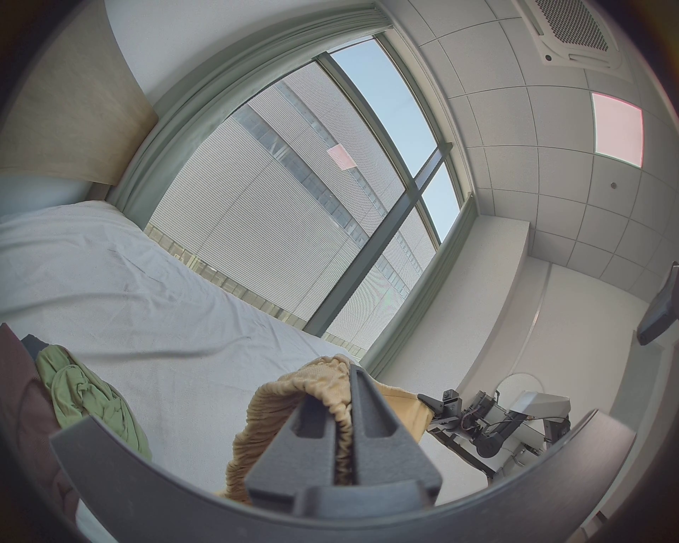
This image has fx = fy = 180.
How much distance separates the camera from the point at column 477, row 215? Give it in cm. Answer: 227.7cm from the camera.
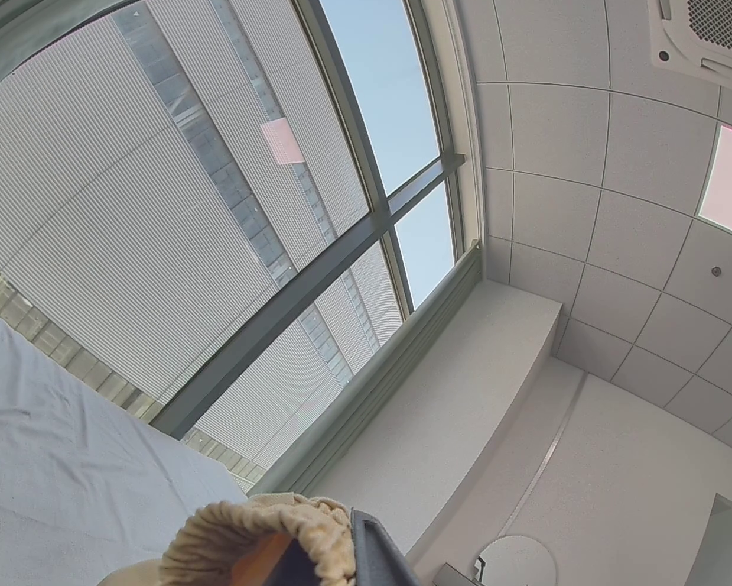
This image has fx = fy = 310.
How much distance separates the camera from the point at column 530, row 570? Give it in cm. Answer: 155.5cm from the camera.
